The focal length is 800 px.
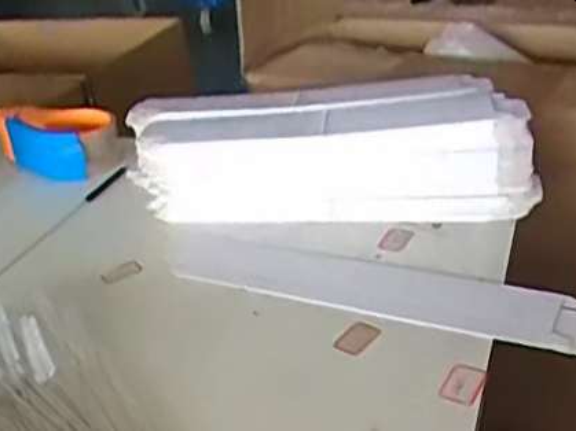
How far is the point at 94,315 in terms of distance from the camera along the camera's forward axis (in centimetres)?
62.4

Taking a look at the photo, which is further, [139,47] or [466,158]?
[139,47]

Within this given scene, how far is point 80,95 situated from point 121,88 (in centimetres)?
48.2

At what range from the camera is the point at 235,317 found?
62.0 centimetres

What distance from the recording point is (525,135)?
70.1 centimetres

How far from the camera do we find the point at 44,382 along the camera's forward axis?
1.794ft

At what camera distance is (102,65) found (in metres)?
1.874

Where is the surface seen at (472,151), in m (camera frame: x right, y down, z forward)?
(0.154, -0.053, 0.674)

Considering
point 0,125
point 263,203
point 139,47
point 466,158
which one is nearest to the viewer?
point 466,158

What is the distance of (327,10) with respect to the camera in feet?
3.682

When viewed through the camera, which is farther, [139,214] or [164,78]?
[164,78]

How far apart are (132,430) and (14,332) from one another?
0.415 ft

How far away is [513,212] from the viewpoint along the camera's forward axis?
695 millimetres

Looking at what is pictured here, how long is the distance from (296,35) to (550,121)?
0.510 m

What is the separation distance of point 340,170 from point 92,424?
0.954ft

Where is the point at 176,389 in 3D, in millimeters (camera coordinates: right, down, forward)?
(-78, 122, 560)

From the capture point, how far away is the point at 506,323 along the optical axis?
567 millimetres

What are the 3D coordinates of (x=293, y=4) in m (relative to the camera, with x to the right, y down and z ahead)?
(0.008, -0.294, 1.121)

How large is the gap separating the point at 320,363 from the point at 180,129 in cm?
30.7

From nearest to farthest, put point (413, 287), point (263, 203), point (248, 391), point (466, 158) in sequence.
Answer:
point (248, 391) → point (413, 287) → point (466, 158) → point (263, 203)

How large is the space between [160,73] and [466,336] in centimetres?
137.1

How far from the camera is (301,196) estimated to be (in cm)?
73.1

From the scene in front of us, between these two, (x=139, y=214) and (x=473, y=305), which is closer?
(x=473, y=305)
